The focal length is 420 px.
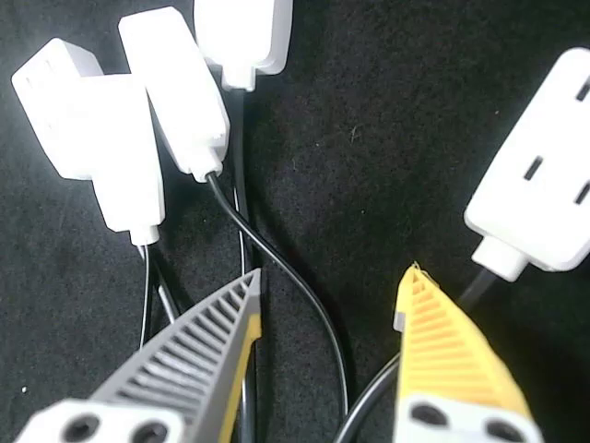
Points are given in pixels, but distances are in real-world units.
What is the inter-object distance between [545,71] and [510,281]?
6.2cm

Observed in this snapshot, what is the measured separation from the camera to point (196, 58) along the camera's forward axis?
0.138m

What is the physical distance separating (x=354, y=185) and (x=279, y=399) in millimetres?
77

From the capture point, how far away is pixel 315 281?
14.2cm

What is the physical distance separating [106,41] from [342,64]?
4.25 inches

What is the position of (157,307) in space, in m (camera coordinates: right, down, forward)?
(-0.050, 0.036, 0.164)

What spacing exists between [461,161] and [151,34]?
0.107 meters

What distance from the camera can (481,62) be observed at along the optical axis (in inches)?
5.07

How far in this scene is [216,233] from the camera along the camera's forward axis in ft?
0.516

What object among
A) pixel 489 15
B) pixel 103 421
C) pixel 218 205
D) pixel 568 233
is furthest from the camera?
pixel 218 205

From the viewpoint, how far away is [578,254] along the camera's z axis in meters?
0.101

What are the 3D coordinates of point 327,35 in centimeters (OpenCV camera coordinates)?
(1.5, -6.3, 14.7)

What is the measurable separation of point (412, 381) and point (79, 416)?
0.063 m

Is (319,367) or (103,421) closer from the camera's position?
(103,421)

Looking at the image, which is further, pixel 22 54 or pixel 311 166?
pixel 22 54

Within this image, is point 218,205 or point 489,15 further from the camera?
point 218,205

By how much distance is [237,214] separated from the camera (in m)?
0.145

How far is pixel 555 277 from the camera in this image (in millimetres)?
118

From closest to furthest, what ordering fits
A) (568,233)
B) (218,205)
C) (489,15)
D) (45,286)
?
(568,233), (489,15), (218,205), (45,286)

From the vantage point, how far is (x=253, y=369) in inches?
5.74

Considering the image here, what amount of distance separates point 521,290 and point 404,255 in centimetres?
3.3

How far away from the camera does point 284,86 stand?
151 mm

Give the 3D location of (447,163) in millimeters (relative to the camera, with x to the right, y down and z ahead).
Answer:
(50, -16, 130)
